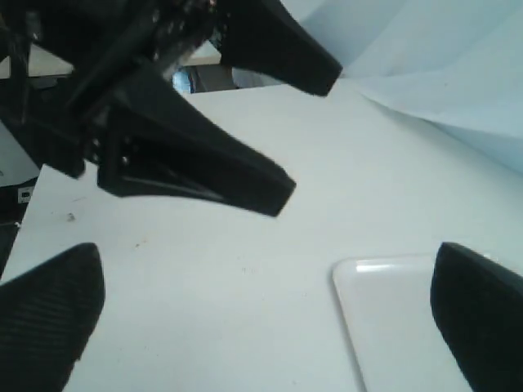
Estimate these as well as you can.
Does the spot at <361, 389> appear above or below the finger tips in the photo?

below

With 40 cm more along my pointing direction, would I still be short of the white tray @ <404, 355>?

no

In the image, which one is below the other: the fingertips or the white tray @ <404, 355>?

the white tray @ <404, 355>

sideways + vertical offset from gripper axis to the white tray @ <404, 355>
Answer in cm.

12.8 cm to the right, 20.0 cm down

